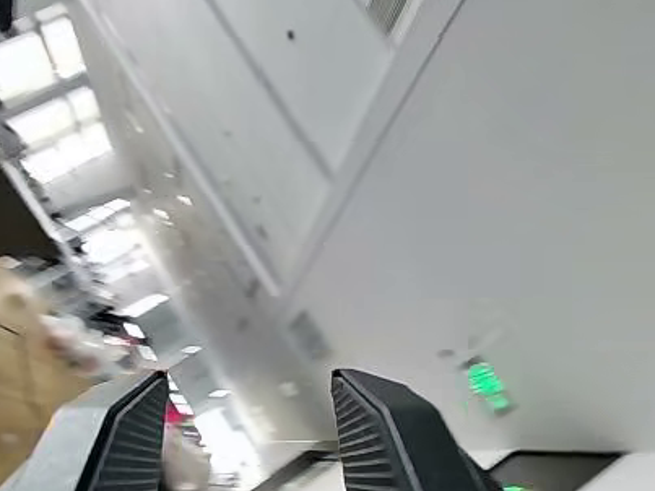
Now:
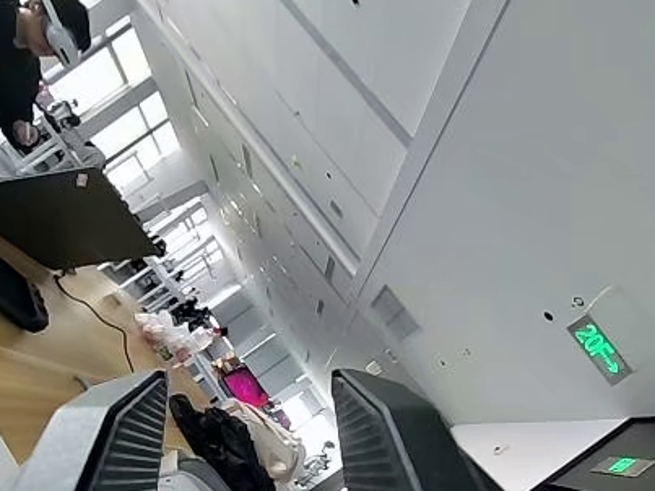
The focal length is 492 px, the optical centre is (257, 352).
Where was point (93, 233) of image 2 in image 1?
out of view
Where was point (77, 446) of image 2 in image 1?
on the gripper
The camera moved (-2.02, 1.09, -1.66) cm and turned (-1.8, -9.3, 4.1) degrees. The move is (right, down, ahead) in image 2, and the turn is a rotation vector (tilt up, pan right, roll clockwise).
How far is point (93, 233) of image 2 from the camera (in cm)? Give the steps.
In image 1: out of view, so can't triangulate
Depth: about 87.1 cm
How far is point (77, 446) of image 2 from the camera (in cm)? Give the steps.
In image 1: it moves with the camera, so can't triangulate
Depth: about 7.0 cm
